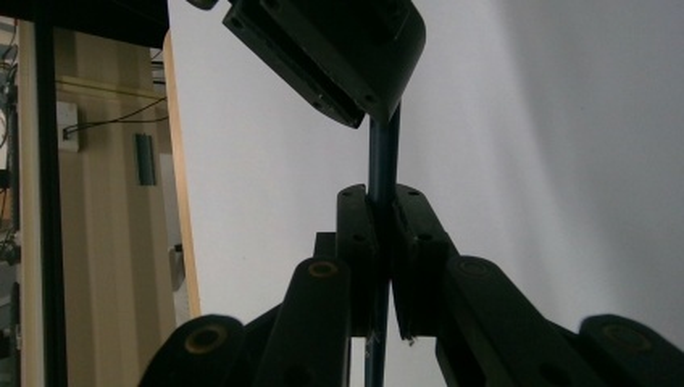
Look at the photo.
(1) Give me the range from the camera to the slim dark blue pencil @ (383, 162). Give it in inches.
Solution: 3.3 in
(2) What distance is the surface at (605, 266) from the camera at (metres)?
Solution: 0.125 m
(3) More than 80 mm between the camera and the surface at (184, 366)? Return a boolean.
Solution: False
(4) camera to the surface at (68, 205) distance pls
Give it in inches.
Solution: 45.4 in
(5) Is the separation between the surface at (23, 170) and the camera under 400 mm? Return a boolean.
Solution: False
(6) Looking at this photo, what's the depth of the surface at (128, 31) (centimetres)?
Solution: 127.4 cm
